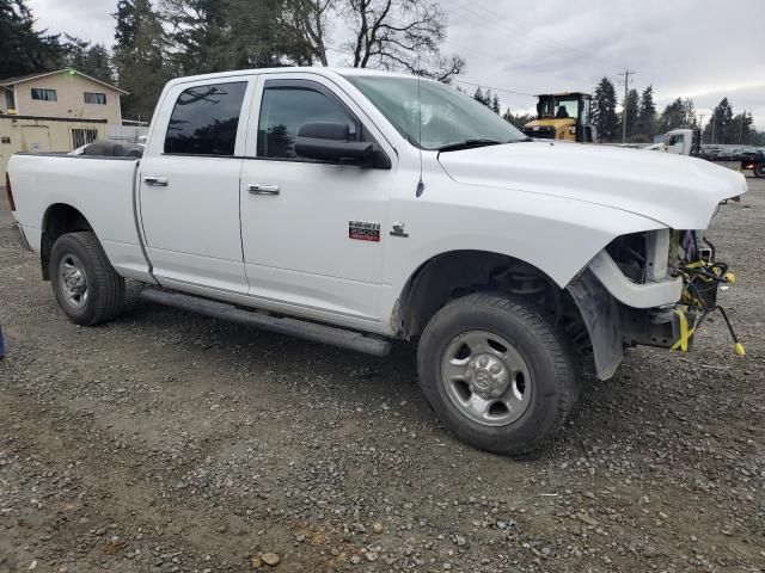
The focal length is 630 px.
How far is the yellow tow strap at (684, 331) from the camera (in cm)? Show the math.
Edges: (685, 305), (681, 352)
Actual size ≈ 22.8 cm
Size in the image = √((685 - 681)² + (352 - 305)²) = 47 px
Distance = focal length × actual size / size in the image = 630 × 22.8 / 47 = 305.6 cm
